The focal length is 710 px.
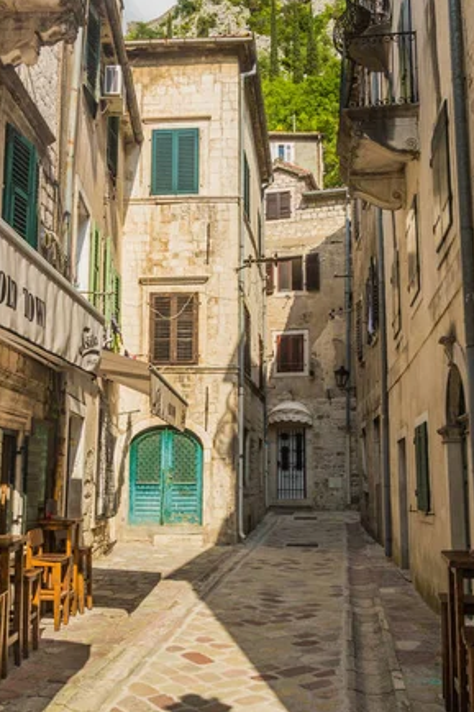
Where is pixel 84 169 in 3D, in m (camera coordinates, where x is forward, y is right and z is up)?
(11.30, -2.43, 2.96)

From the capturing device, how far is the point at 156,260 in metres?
16.6

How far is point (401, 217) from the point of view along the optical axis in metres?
10.9

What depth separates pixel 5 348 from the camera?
7.31 m

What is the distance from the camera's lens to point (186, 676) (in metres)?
5.77

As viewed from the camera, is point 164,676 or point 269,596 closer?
point 164,676

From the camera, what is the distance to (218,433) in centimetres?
1587

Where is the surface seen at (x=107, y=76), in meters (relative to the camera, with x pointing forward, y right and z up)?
(12.33, -2.25, 4.85)

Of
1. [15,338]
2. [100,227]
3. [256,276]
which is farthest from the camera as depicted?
[256,276]

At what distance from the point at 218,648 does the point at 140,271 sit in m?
11.2

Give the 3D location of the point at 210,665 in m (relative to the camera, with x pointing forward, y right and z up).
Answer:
(6.10, -0.23, -2.68)

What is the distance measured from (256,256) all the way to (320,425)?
26.3 feet

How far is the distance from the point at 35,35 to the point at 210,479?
1062 centimetres

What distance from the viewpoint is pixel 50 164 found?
9.21m

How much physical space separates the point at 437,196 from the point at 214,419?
30.5 feet

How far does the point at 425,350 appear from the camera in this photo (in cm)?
861

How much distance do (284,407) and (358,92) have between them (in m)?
14.7

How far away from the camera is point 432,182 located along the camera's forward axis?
7926 mm

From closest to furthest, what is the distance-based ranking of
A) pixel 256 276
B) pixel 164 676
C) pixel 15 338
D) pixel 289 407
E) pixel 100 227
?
pixel 164 676, pixel 15 338, pixel 100 227, pixel 256 276, pixel 289 407

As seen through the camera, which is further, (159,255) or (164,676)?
(159,255)

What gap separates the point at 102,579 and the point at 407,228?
6794 mm

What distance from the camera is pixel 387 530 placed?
42.1 ft

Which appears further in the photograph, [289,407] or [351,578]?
[289,407]
